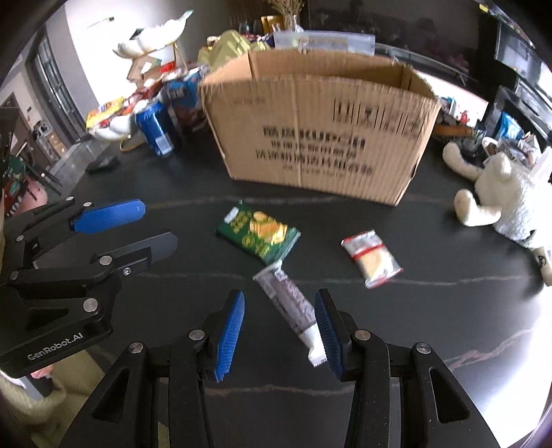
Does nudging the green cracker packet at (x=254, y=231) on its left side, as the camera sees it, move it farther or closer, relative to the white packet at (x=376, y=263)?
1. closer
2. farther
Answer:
1
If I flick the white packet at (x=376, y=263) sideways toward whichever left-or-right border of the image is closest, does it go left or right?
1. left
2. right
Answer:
2
